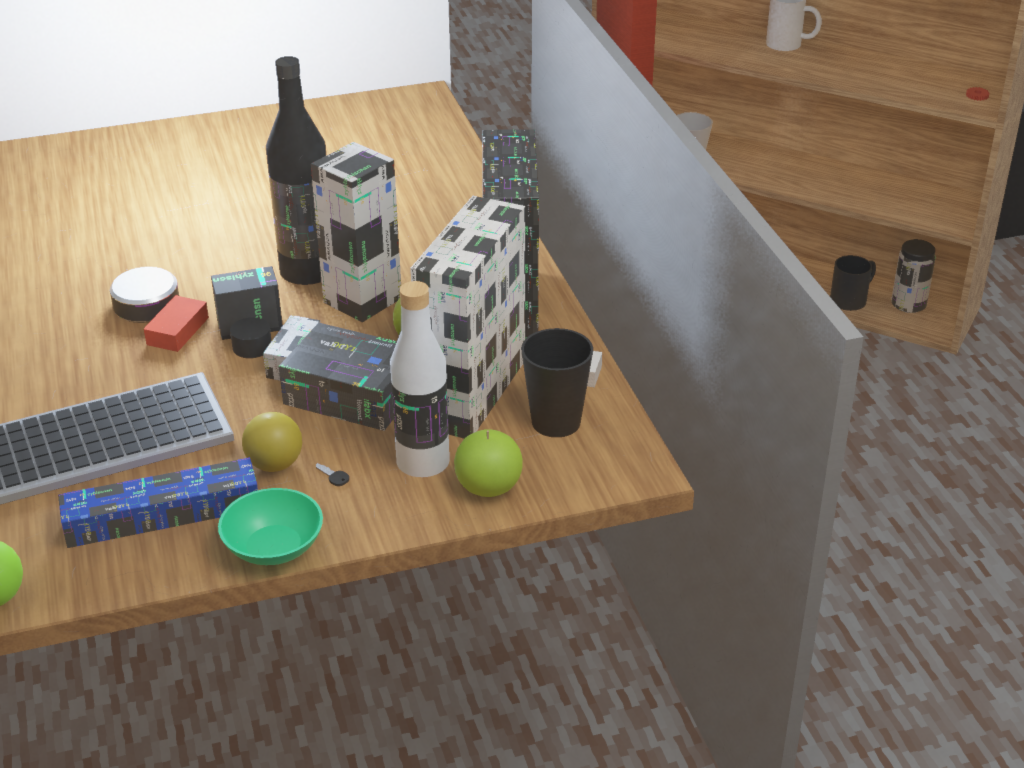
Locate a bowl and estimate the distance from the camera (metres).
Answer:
(270, 525), 1.655 metres

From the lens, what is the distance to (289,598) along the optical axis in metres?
2.580

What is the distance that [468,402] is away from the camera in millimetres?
1742

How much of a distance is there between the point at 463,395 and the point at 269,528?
264 mm

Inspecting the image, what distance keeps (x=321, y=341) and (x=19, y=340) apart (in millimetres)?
406

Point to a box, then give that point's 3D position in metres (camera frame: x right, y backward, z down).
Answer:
(357,230), at (-0.189, -1.887, -0.187)

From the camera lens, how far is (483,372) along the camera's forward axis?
1.763 m

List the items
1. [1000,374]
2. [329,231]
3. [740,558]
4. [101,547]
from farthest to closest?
[1000,374]
[740,558]
[329,231]
[101,547]

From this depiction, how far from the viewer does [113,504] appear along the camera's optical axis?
1.633 metres

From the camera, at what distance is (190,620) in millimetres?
2540

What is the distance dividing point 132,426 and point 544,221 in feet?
3.532

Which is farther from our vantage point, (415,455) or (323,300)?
(323,300)

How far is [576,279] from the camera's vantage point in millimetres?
2550

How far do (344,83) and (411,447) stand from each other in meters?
0.965

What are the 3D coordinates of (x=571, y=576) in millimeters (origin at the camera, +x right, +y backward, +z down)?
(101, -2618, 326)

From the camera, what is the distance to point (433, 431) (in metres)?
1.689

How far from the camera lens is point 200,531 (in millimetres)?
1654

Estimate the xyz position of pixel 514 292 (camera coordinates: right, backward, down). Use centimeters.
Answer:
(0.3, -180.1, -10.7)
